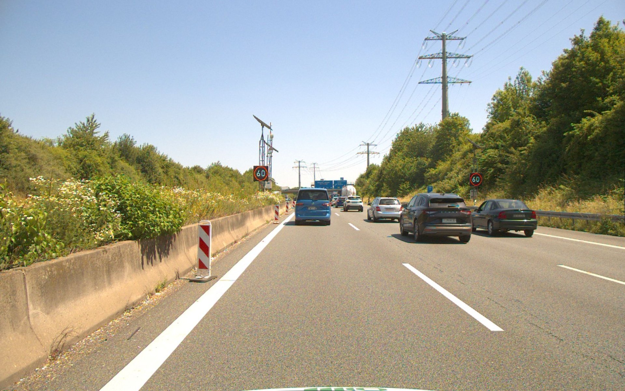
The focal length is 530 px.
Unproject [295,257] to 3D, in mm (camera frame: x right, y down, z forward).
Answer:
(-548, 1525, 12821)

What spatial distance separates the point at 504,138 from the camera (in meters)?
55.6

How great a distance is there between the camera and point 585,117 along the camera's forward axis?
126ft

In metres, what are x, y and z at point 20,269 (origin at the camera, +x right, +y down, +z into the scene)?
(-2.73, 0.67, 4.81)

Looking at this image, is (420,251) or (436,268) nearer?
(436,268)

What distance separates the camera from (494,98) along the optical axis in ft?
214

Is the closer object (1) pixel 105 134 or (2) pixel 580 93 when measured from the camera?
(2) pixel 580 93

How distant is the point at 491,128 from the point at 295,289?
2116 inches

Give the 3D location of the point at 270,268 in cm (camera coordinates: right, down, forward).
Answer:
(-97, 149, 1086)

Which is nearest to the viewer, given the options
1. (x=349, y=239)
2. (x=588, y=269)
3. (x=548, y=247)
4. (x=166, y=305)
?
(x=166, y=305)

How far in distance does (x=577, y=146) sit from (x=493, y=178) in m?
14.9

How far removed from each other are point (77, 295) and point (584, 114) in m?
43.8

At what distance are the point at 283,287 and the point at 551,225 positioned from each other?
2304 centimetres

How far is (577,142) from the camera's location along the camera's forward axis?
3731cm

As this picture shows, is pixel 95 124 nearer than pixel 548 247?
No

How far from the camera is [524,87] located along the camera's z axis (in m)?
62.7

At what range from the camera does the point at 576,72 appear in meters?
41.0

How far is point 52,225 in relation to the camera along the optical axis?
6529mm

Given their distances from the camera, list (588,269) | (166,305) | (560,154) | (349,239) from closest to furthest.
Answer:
(166,305) → (588,269) → (349,239) → (560,154)

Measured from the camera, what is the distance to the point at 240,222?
18985 mm

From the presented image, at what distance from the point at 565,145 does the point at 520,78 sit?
26.2 m

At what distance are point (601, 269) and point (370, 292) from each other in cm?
563

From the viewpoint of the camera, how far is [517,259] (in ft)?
41.9
